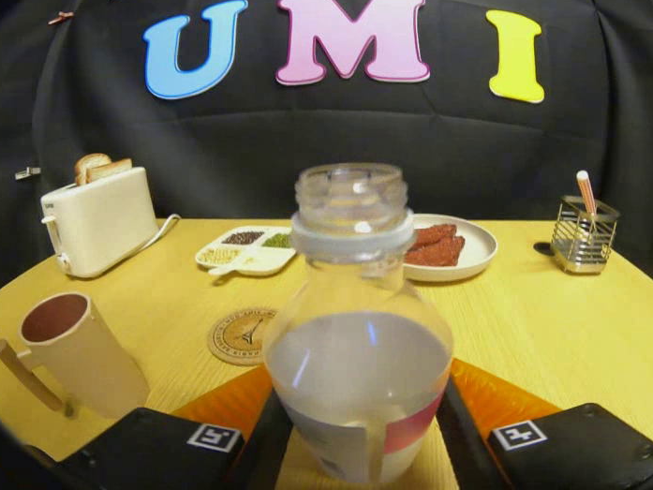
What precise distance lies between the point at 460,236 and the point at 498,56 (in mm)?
524

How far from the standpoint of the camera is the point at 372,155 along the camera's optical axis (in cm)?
62.6

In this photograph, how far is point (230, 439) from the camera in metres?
0.070

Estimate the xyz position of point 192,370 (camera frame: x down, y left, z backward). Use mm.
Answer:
(122, 117, -224)

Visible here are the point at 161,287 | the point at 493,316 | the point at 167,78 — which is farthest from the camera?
the point at 167,78

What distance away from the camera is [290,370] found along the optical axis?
87 mm

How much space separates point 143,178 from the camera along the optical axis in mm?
498

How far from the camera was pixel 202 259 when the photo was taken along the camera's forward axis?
0.422m

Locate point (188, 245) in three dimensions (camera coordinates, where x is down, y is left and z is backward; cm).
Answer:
(0.4, 24.9, -51.5)

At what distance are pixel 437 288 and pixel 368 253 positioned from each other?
287 millimetres

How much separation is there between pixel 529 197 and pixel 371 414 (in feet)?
2.441

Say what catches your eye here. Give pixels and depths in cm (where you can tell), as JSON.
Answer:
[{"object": "white toaster", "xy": [96, 222]}, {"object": "round wooden table", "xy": [587, 334], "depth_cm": 20.6}, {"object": "wire holder", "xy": [583, 235]}, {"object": "cup", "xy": [76, 354]}, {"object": "round coaster", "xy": [242, 336], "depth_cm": 25.5}, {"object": "bottle", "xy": [358, 323], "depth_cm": 8.4}]

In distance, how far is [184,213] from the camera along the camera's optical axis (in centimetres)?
72.8

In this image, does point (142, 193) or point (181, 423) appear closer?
point (181, 423)

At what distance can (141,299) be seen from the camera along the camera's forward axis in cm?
34.2

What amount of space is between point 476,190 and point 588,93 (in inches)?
18.86

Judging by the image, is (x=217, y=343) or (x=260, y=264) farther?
(x=260, y=264)

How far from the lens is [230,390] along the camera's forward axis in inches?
4.35
